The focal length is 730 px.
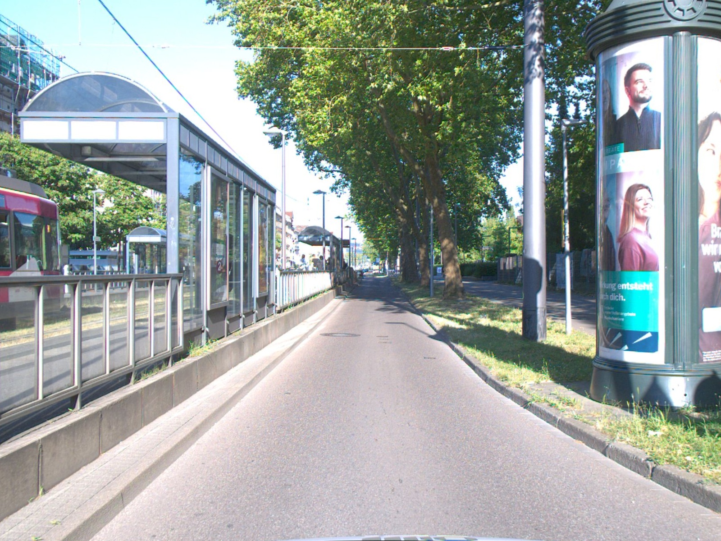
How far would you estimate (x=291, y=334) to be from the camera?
16339 millimetres

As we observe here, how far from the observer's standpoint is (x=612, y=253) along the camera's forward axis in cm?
845

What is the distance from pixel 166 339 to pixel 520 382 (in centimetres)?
466

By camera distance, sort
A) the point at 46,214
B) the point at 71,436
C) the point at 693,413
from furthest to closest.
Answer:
1. the point at 46,214
2. the point at 693,413
3. the point at 71,436

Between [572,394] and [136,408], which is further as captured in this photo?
[572,394]

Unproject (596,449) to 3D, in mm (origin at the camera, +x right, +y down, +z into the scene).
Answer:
(2114, 1526, 6464)

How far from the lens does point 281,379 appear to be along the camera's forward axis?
1042 centimetres

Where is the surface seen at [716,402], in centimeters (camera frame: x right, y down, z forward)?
(346, 122, 698)

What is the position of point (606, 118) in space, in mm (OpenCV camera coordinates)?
(2913, -1710, 8510)

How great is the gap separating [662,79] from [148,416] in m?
6.35

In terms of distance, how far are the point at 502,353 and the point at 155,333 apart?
25.4 ft

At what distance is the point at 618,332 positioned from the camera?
328 inches

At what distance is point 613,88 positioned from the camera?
8395mm

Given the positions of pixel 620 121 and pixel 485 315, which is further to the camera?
pixel 485 315

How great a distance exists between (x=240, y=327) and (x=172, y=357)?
4537 millimetres

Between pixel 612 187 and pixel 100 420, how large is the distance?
604 centimetres

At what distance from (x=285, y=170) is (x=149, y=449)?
14.2m

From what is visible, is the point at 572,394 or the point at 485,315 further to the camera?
the point at 485,315

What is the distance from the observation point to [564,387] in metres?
9.44

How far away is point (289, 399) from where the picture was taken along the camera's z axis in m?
8.92

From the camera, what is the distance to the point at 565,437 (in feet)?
22.7

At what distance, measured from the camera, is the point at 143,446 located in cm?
587

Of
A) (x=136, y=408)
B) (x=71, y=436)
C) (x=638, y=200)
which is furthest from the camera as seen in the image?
(x=638, y=200)
